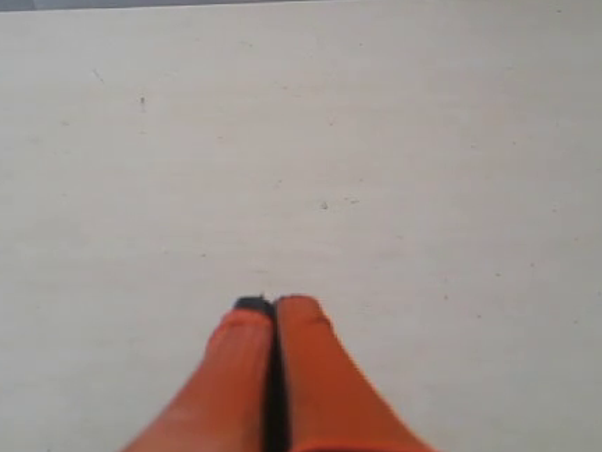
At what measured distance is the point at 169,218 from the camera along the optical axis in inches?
15.89

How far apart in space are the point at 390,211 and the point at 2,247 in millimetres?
223

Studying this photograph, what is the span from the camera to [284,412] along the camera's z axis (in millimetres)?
100

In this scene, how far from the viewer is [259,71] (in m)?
0.54

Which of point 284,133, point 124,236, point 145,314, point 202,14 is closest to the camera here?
point 145,314

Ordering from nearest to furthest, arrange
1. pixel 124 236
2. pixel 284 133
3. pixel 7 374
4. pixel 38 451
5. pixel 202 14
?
1. pixel 38 451
2. pixel 7 374
3. pixel 124 236
4. pixel 284 133
5. pixel 202 14

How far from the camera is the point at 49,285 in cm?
36.4

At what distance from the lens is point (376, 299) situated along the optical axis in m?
0.36

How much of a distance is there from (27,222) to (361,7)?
380mm

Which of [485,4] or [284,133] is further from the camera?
[485,4]

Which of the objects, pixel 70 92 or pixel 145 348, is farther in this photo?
pixel 70 92

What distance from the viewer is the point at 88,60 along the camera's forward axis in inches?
21.92

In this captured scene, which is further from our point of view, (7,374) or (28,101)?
(28,101)

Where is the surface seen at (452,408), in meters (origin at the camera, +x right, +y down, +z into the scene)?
(0.065, 0.078, 0.310)

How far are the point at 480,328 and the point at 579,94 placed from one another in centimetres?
25.2

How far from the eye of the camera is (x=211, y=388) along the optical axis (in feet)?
0.28

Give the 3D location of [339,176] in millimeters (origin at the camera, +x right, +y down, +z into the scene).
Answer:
(24, -31, 434)

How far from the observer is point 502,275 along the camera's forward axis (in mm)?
369

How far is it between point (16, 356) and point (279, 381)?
0.870ft

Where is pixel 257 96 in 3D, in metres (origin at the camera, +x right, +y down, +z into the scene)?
(-0.033, -0.097, 0.511)

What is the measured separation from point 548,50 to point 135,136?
1.117ft

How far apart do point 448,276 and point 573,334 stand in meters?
0.06

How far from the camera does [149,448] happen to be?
73 mm
